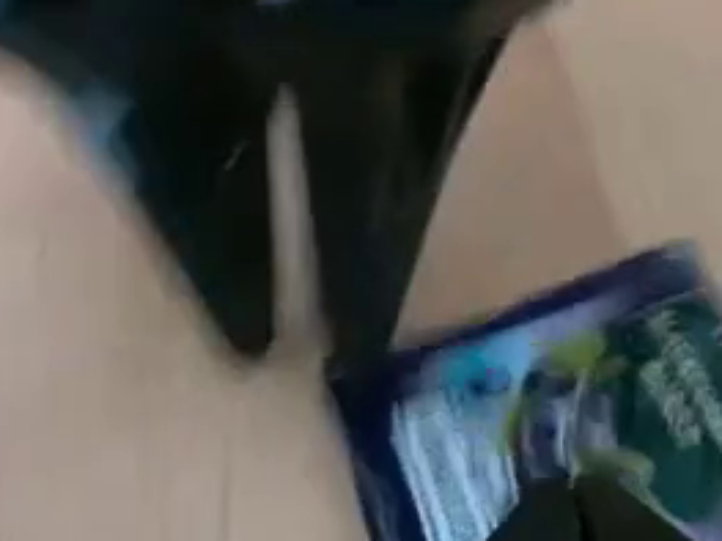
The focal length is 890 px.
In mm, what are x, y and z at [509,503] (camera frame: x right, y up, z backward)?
(26, -41, -150)

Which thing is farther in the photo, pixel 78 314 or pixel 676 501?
pixel 78 314

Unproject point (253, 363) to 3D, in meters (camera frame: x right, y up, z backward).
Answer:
(-0.021, -0.019, -0.181)

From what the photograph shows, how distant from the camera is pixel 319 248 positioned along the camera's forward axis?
5.75 inches

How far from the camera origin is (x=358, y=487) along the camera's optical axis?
15.9 centimetres

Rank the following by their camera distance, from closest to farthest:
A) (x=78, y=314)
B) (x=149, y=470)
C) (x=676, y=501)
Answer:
1. (x=676, y=501)
2. (x=149, y=470)
3. (x=78, y=314)

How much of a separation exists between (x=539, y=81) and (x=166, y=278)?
9.6cm

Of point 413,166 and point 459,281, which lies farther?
point 459,281

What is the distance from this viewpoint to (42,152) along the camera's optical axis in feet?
0.764

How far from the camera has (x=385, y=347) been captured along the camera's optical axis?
0.541 ft

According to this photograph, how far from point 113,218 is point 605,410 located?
0.121 m

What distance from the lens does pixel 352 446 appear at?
0.164 m

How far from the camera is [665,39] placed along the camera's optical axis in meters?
0.209

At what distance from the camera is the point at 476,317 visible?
0.176 meters

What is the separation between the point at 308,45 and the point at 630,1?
0.423 ft

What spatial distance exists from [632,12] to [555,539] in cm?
16.8

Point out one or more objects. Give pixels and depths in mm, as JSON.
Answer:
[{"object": "dark green-black tea sachet", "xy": [610, 424], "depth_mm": 154}]

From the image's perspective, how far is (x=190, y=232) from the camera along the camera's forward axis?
160 millimetres
